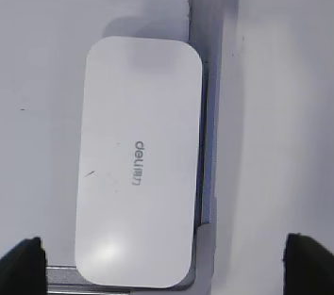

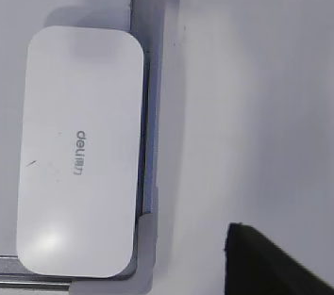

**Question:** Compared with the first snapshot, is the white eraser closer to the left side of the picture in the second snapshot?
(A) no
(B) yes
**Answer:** (B) yes

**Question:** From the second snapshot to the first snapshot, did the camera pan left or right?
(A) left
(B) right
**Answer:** (A) left

